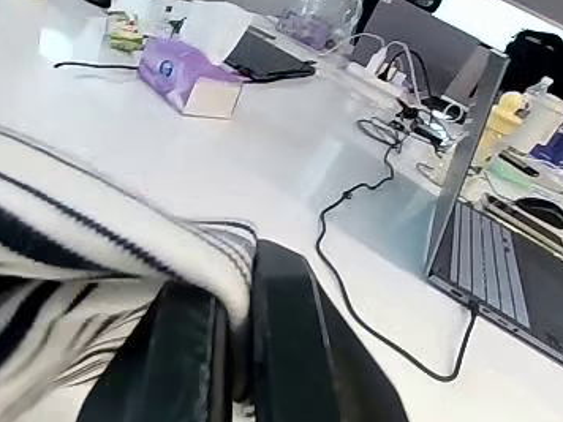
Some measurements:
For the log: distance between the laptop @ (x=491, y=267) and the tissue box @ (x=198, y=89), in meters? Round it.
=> ~0.44 meters
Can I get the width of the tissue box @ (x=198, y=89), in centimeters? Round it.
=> Maybe 7 centimeters.
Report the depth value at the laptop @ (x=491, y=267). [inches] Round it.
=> The laptop @ (x=491, y=267) sits about 24 inches away.
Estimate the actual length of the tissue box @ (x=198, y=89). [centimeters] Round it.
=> That's around 14 centimeters.
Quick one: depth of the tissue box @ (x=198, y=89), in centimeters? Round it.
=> Somewhere near 61 centimeters.
